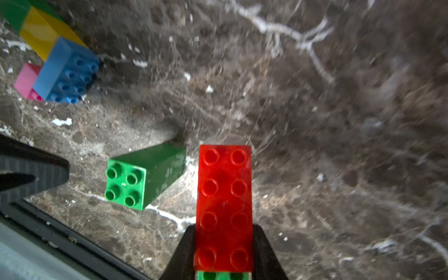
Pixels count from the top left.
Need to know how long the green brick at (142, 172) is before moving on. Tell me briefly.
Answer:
Estimated 79 mm.
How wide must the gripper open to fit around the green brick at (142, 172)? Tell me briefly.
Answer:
I'd say 41 mm.
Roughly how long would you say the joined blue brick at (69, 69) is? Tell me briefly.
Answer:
Somewhere around 65 mm.
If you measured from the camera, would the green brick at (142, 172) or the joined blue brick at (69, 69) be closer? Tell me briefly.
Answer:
The green brick is closer to the camera.
